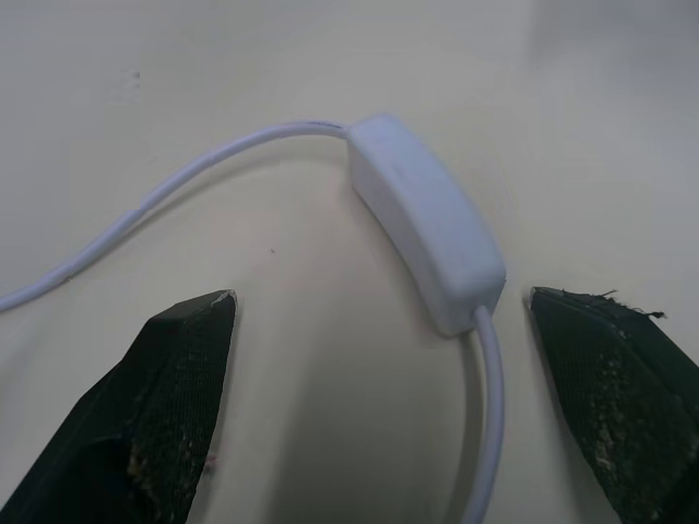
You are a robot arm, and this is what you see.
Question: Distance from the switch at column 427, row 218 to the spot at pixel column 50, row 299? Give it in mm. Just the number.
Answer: 96

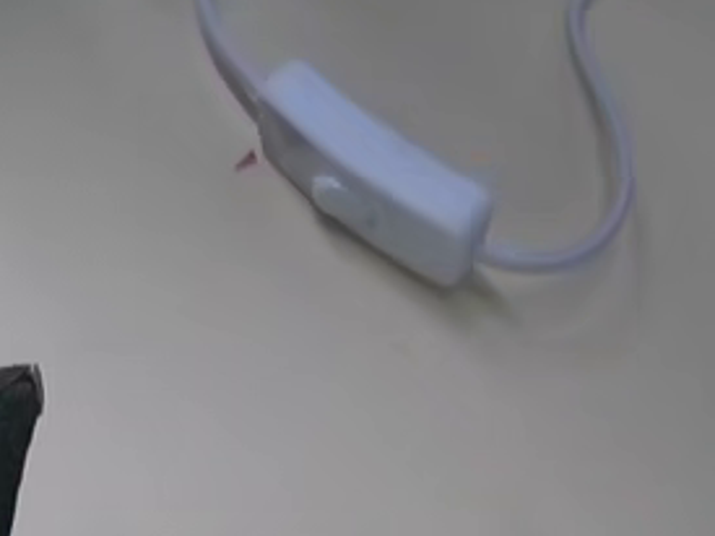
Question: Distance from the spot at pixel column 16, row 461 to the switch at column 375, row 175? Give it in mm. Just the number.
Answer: 144

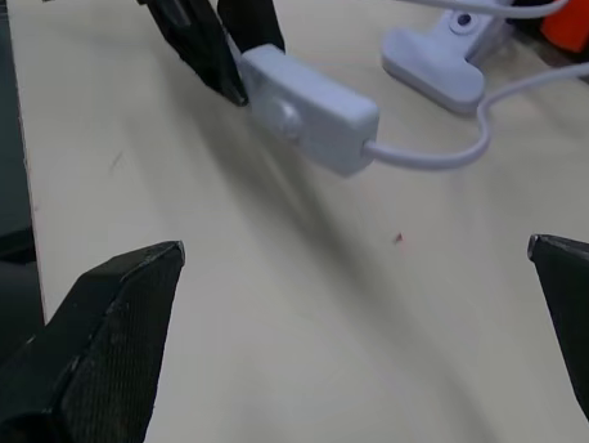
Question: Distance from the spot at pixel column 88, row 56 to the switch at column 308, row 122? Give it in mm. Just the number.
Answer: 205

